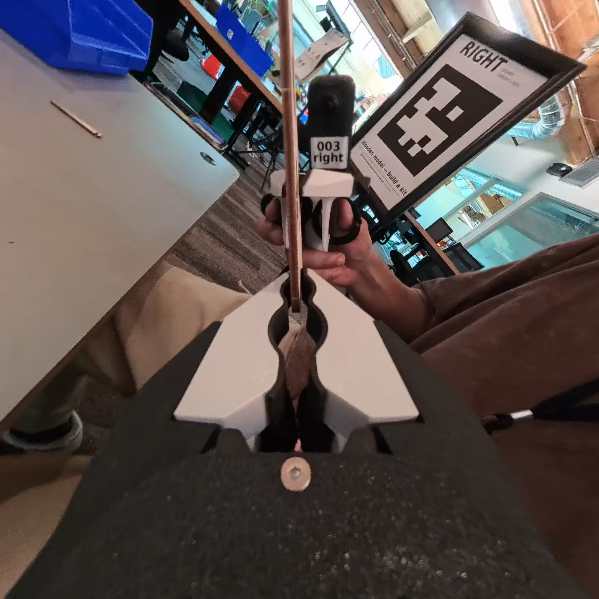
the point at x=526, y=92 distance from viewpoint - 14.4 in.
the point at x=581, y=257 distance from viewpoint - 11.0 in.
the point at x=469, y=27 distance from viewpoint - 17.1 in.
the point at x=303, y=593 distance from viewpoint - 1.5 in.
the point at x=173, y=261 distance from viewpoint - 46.7 in.
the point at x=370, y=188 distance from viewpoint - 20.1 in.
